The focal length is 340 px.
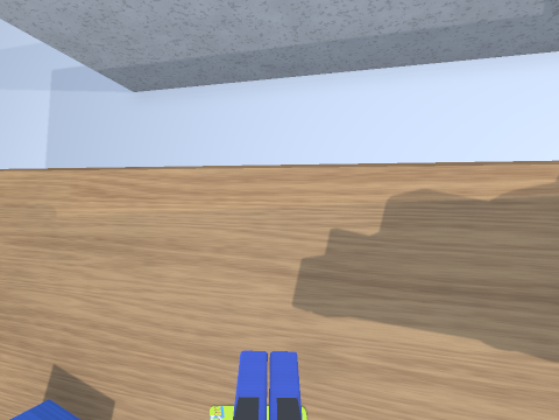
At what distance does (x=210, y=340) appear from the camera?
0.187m

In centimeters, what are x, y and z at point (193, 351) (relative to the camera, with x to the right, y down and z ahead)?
(-4.8, 7.9, 18.9)

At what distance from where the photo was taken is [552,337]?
144 millimetres

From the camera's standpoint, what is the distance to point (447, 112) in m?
0.761

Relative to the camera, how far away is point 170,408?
19.2 centimetres

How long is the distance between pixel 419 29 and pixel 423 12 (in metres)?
0.054

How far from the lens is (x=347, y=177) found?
0.170 m

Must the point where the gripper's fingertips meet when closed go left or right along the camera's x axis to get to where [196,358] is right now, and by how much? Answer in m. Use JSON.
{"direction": "left", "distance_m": 0.042}

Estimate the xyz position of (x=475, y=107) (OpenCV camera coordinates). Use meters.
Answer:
(0.422, -0.220, 0.746)

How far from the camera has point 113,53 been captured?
76.8cm

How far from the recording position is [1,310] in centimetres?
23.2

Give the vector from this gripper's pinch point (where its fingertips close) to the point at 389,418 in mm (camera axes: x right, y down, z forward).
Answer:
(55, 34, 26)

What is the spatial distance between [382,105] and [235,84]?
1.263 ft

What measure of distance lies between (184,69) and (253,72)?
0.171 meters

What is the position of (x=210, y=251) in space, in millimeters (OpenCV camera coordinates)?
(-39, 23, 190)

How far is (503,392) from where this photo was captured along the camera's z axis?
147mm

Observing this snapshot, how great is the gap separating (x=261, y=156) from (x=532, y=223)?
762 millimetres

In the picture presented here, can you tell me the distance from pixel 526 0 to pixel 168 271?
69.3 centimetres

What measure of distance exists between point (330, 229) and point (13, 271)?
0.723 feet

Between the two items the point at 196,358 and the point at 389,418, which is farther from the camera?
the point at 196,358

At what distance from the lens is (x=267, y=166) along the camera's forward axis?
18.4 centimetres
